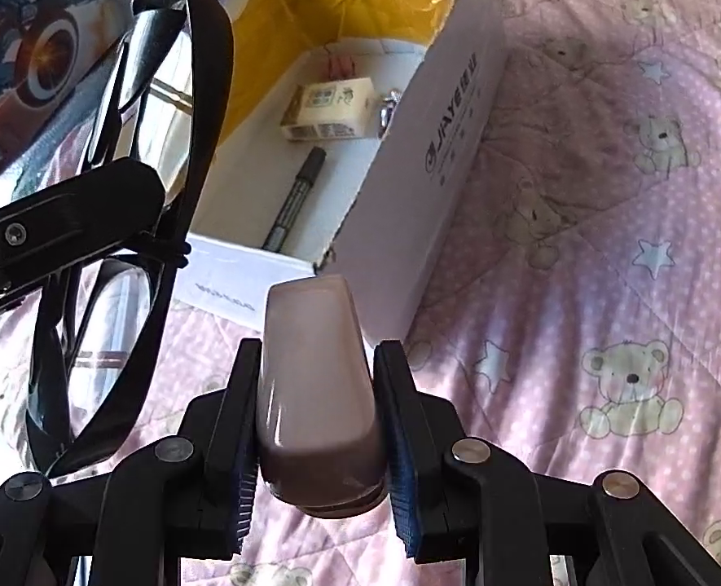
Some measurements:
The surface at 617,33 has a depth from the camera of 37.6 centimeters.
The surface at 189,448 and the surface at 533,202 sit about 29.7 centimeters from each other.
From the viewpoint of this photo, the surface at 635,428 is 23.8 centimeters away.
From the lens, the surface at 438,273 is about 32.7 centimeters away.
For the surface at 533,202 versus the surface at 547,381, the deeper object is the surface at 533,202.
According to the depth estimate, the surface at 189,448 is 7.8 centimeters from the camera.
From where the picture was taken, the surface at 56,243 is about 9.5 centimeters away.
